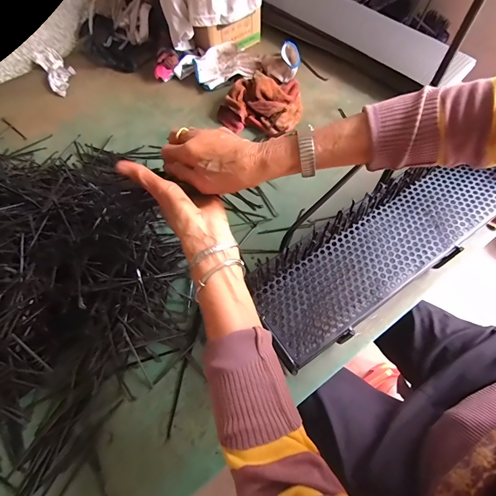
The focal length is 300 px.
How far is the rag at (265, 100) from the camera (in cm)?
68.5
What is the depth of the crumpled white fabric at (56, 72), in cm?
78.0
